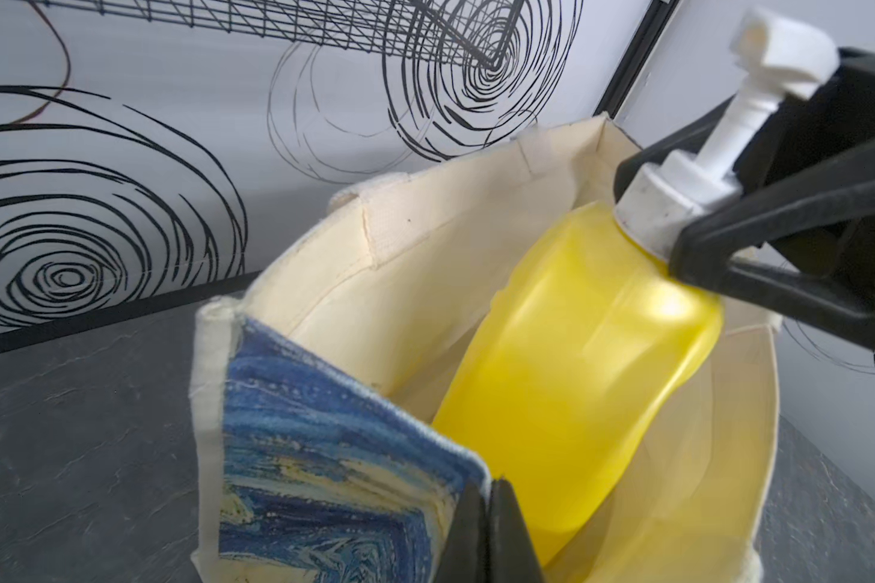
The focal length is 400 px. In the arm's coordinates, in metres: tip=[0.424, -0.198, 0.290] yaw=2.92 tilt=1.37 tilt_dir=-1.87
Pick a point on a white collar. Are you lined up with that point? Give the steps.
White collar: at (653, 208)
Going straight down, the gripper lands: below the picture
Gap right in the picture ≈ 0.035 m
Gap up in the picture ≈ 0.062 m
Picture right, in the arm's axes = (cos(yaw), sin(yaw)) = (cos(2.92), sin(2.92)) = (-0.976, 0.220)
Picture up, in the arm's axes = (-sin(yaw), cos(yaw)) = (-0.220, -0.976)
Move = gap right * picture right + gap up * picture up = 0.035 * (-0.976, 0.220) + 0.062 * (-0.220, -0.976) = (-0.048, -0.053) m
Target = tip + move = (0.424, -0.198) + (-0.048, -0.053) = (0.376, -0.251) m
Distance to move = sqrt((-0.048)^2 + (-0.053)^2) = 0.072 m
Lined up (within 0.02 m)? 0.072 >= 0.02, so no
